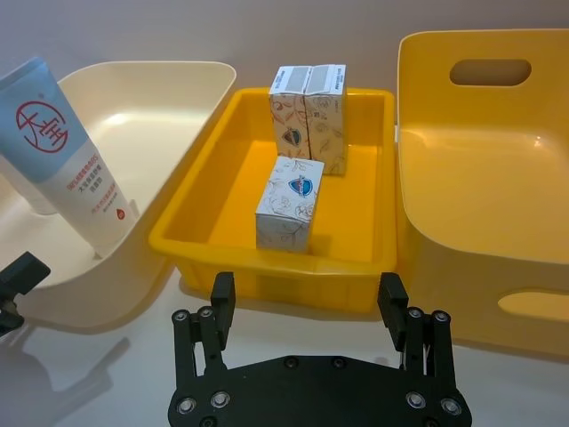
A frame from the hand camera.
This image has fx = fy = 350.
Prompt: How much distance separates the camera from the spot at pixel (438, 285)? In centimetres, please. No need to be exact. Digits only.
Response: 20

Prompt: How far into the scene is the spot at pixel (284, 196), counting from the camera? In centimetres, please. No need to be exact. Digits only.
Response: 23

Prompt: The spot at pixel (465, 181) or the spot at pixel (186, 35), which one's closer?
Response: spot at pixel (465, 181)

